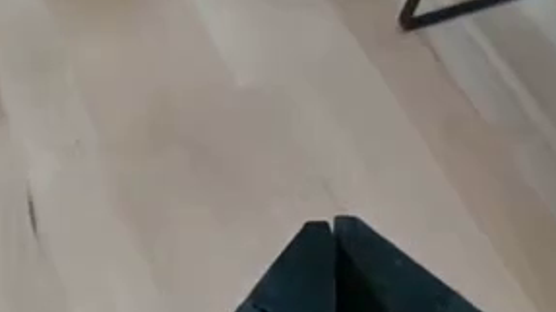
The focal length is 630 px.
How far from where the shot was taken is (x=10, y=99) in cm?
38.6

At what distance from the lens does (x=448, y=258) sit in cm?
36.8

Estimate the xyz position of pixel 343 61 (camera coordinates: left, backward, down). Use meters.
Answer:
(-0.045, -0.435, -0.065)

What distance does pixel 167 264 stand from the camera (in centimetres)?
34.4

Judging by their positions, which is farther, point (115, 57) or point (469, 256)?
point (115, 57)

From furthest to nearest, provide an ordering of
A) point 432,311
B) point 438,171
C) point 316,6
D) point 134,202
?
point 316,6
point 438,171
point 134,202
point 432,311

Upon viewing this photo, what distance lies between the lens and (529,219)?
0.388 metres

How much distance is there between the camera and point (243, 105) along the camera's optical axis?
1.329 ft

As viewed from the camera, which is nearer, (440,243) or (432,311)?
(432,311)

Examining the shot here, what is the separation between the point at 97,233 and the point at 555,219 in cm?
27.4

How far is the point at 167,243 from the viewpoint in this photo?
0.351 meters

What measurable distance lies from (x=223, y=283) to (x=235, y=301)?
0.012 metres

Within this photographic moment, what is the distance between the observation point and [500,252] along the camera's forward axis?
0.373 metres

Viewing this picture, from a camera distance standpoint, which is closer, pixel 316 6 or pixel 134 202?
pixel 134 202

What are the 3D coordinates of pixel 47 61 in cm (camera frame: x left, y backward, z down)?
(14.9, -40.3, -6.1)

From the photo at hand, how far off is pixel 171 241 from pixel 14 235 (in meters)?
0.085

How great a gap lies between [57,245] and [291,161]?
0.144m

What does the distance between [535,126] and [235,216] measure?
8.44 inches

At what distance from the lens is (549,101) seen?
0.438m

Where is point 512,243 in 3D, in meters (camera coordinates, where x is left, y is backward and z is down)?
(-0.140, -0.378, 0.052)

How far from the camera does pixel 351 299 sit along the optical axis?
88mm

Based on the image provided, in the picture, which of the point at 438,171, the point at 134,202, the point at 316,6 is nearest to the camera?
the point at 134,202

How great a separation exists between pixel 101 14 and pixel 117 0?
0.053 ft
